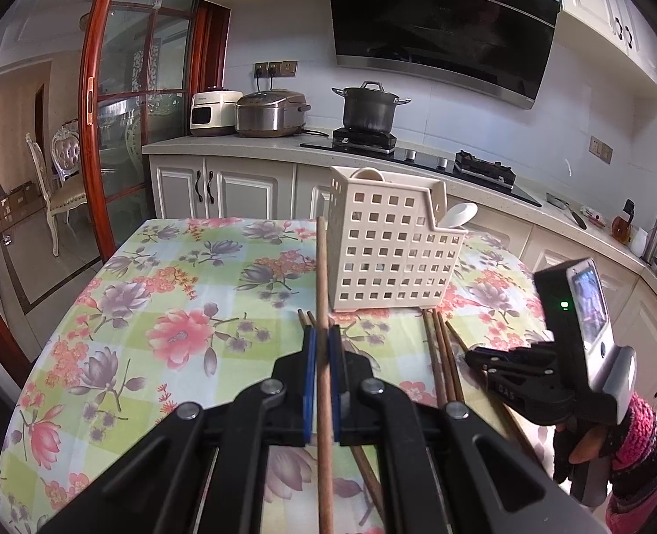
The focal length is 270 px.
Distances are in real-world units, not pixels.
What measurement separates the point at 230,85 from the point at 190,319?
1.550m

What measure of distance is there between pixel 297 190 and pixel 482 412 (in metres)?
0.779

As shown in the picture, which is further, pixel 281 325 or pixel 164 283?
pixel 164 283

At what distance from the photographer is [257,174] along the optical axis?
0.852 metres

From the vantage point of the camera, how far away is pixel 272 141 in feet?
2.948

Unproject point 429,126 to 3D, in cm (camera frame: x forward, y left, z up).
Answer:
(108.0, -47.3, 65.2)

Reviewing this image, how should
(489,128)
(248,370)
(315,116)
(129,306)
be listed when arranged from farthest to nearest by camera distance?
(315,116) → (489,128) → (129,306) → (248,370)

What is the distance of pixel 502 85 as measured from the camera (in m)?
0.776

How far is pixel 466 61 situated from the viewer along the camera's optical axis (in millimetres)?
763

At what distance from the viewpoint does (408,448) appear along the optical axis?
5.1 centimetres

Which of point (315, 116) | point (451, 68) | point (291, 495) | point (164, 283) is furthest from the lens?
point (315, 116)

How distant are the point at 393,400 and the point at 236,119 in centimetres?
121.5

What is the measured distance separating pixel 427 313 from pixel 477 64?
109.5 centimetres

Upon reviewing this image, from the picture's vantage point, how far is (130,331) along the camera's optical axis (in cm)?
23.6

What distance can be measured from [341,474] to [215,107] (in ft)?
4.304

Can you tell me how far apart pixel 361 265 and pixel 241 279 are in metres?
0.164

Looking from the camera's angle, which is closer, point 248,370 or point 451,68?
point 248,370

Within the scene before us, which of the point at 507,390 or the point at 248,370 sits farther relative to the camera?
the point at 248,370

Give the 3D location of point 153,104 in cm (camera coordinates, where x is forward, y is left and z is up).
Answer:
(102.4, 91.9, 86.6)

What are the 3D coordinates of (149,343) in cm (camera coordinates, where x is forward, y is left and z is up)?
(22.8, 18.5, -8.0)

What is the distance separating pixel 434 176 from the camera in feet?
2.153

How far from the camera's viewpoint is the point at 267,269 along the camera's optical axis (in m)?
0.369

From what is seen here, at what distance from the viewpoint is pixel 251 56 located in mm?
1137
